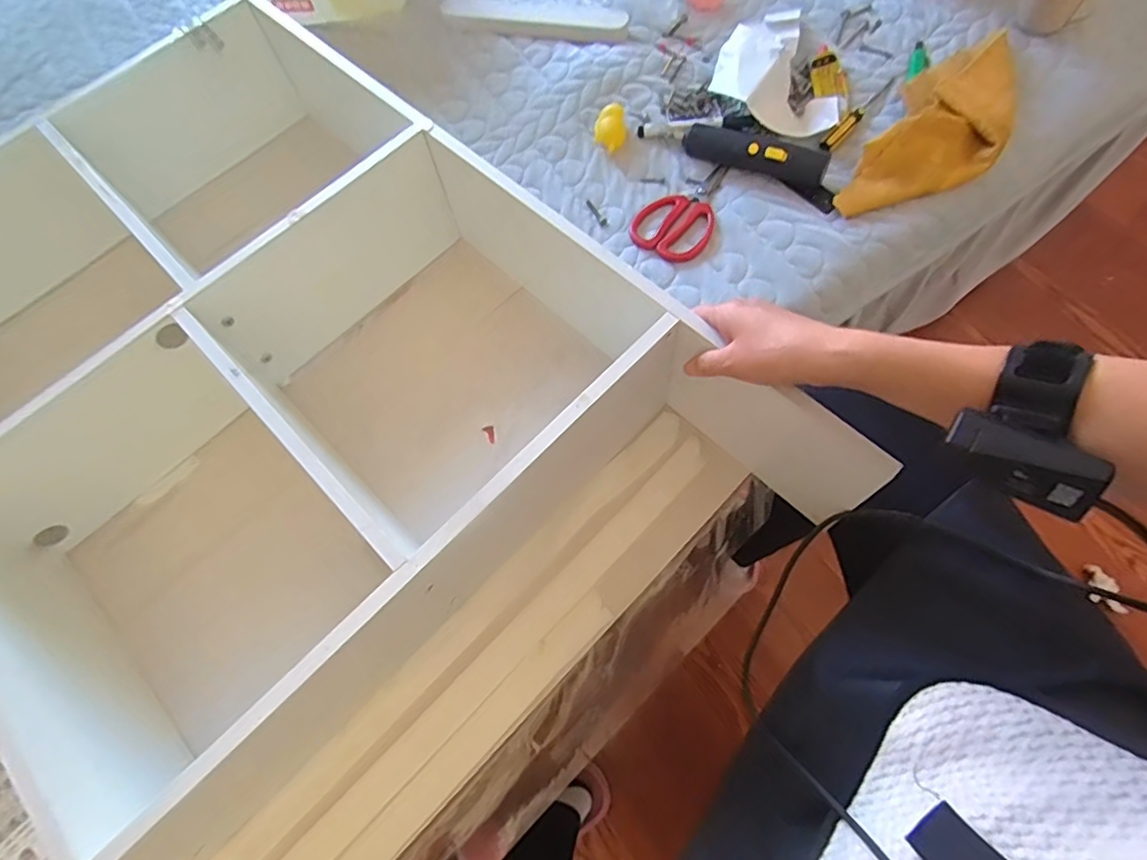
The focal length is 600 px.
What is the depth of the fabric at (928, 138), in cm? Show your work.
Endpoints: (834, 197), (1017, 92)
Actual size ~ 22.9 cm
Apparent size = sqrt((1017 - 834)**2 + (197 - 92)**2) = 211 px
Distance = focal length * actual size / apparent size = 600 * 22.9 / 211 = 65.1 cm
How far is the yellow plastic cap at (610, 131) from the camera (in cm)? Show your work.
Endpoints: (611, 102), (611, 154)
Actual size ~ 6.2 cm
Apparent size = 154 - 102 = 52 px
Distance = focal length * actual size / apparent size = 600 * 6.2 / 52 = 71.5 cm
